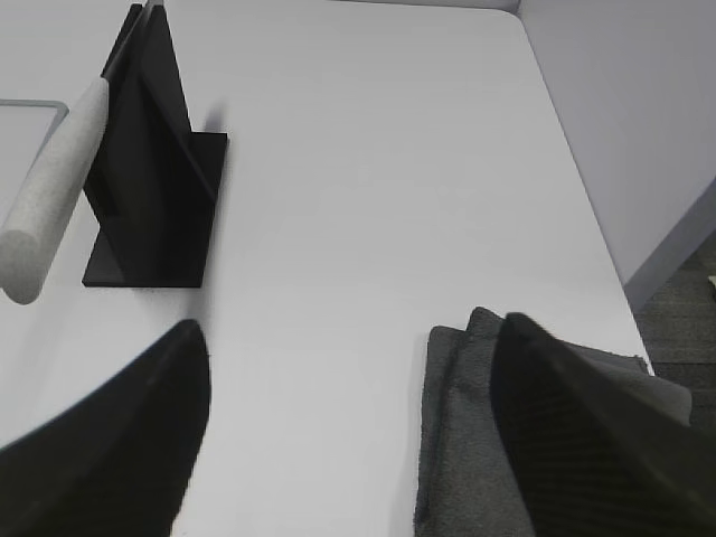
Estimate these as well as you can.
If this photo were placed immediately to the right of another photo, would the speckled white handle be closer to the join than to this photo's outer edge? Yes.
When the speckled white handle is dragged toward the photo's centre, which side of it trails, left or right? Left.
Of the two sideways gaps around the grey cloth at (468,492), is the gap to the left border the smaller one? No.
